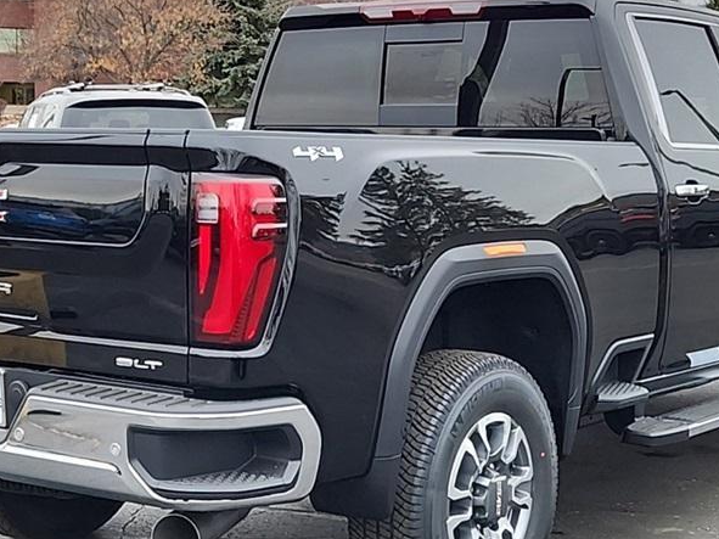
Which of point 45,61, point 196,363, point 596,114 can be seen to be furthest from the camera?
point 45,61

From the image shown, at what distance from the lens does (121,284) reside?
3.54 meters

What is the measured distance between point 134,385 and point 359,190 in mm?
820

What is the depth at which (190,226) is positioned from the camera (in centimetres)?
343

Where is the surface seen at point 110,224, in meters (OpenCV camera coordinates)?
(-0.67, -0.12, 3.54)

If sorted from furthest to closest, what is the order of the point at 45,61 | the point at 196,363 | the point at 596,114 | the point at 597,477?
the point at 45,61 → the point at 597,477 → the point at 596,114 → the point at 196,363

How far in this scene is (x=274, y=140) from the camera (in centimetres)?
353

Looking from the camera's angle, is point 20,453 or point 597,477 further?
point 597,477

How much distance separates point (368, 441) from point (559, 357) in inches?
41.7

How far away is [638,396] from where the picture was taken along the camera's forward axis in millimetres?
4934

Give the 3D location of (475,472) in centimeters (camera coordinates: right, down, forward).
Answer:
(36, 64, 415)

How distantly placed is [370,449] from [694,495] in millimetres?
2597

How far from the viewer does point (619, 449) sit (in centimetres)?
678

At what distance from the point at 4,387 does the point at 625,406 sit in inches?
94.5

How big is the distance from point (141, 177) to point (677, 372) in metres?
2.65

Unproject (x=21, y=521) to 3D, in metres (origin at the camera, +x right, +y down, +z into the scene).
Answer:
(-1.29, 0.96, 5.00)

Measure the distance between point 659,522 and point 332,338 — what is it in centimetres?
241

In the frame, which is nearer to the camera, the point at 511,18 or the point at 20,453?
the point at 20,453

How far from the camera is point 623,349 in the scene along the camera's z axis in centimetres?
485

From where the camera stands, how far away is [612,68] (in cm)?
507

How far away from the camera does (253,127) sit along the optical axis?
5861mm

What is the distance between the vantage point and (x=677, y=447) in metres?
6.82

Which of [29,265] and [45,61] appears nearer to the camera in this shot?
[29,265]
